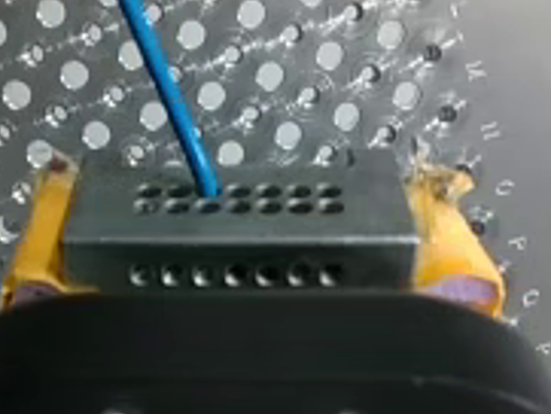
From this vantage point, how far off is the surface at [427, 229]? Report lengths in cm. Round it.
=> 13 cm
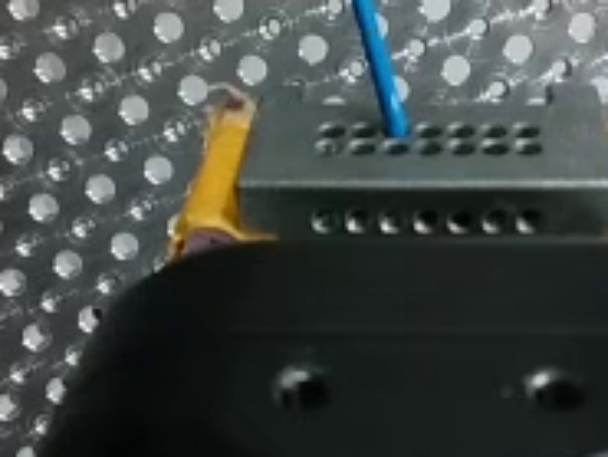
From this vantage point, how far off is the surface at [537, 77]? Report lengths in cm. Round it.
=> 30 cm
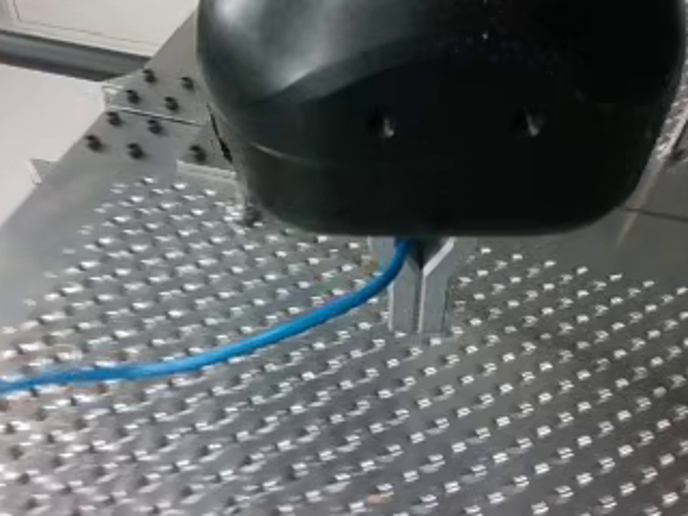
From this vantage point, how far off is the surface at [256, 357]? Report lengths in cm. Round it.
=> 34 cm
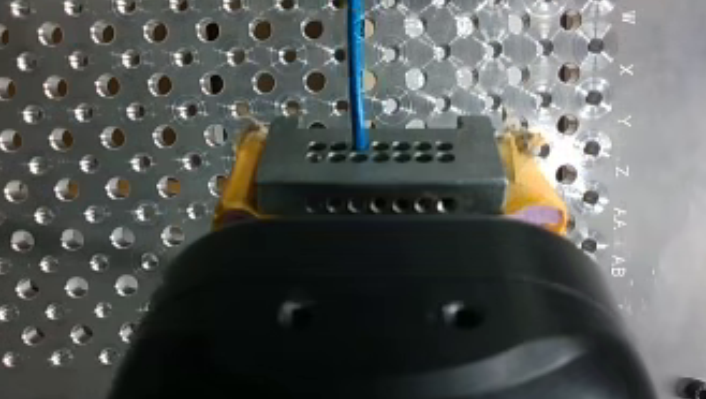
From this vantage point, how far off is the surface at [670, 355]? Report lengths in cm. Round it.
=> 27 cm
